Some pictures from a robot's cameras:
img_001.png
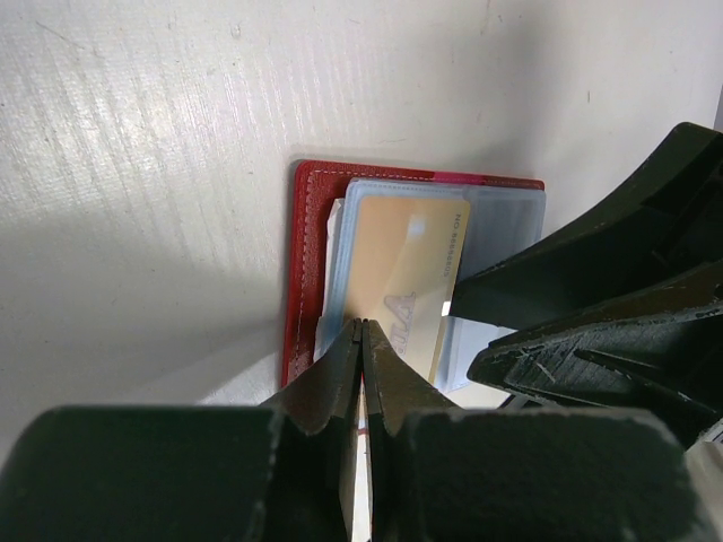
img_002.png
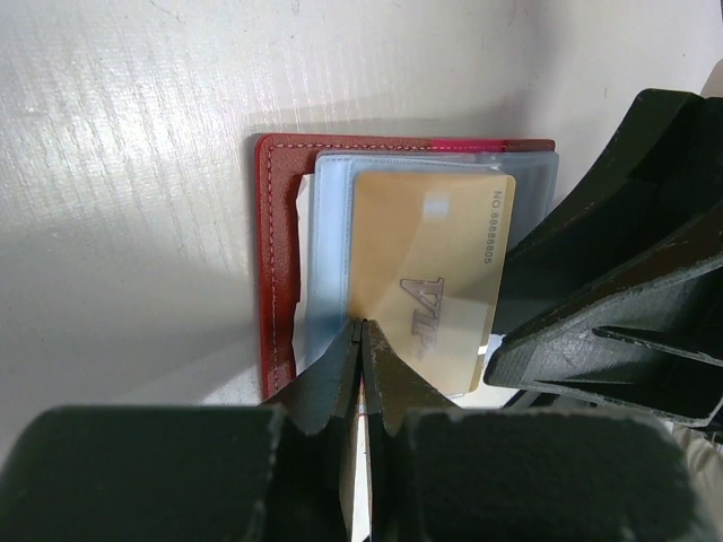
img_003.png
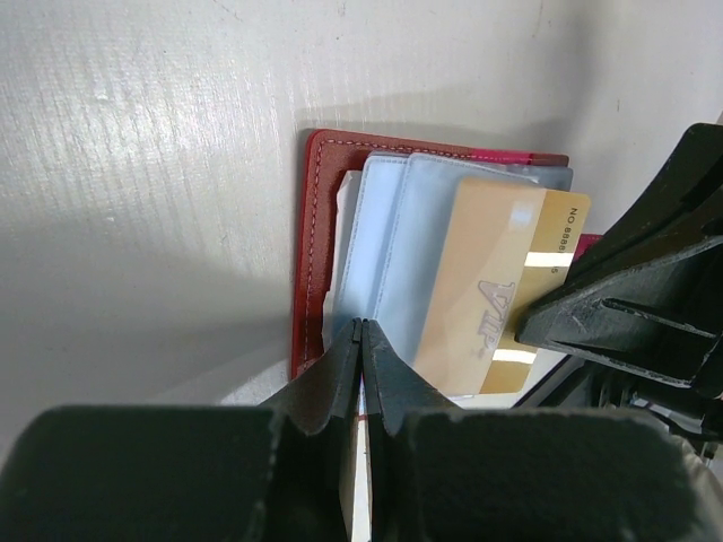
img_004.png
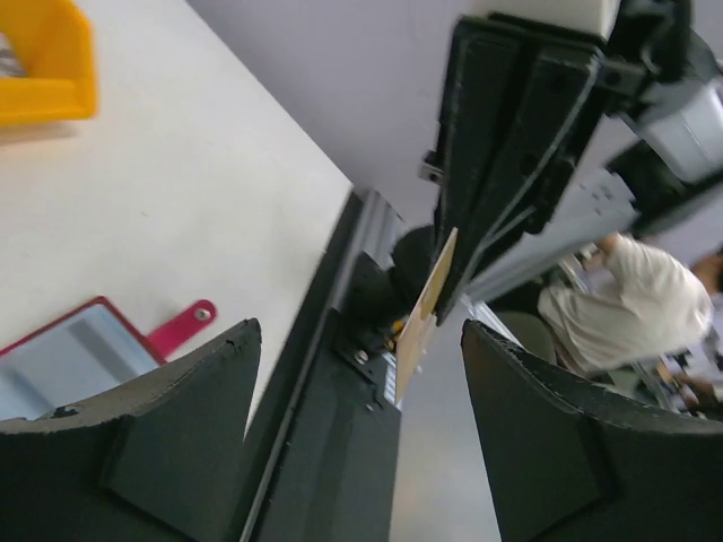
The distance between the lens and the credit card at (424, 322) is 21 centimeters.
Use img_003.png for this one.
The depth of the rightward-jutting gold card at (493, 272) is 15 centimeters.
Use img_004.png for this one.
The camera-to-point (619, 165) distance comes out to 47 centimeters.
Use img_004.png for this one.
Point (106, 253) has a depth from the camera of 33 centimeters.
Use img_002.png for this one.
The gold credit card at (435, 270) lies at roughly 15 centimeters from the camera.
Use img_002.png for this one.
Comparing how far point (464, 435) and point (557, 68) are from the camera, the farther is point (557, 68).
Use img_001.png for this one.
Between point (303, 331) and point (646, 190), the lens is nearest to point (303, 331).
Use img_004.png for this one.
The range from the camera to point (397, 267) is 49 centimeters.
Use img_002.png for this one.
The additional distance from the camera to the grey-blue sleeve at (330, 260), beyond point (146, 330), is 3 centimeters.
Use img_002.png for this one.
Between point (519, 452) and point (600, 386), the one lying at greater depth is point (600, 386).
